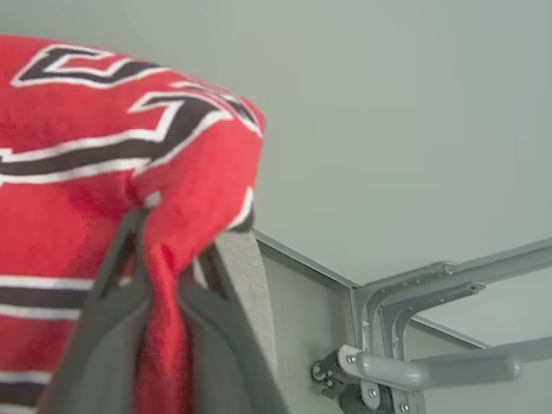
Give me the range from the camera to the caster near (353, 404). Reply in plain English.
That's 90.0 centimetres.
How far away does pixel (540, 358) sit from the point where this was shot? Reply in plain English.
Roughly 82.9 centimetres.
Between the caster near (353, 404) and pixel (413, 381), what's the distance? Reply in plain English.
11.0 centimetres or so.
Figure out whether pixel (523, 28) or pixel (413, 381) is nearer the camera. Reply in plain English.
Going with pixel (523, 28).
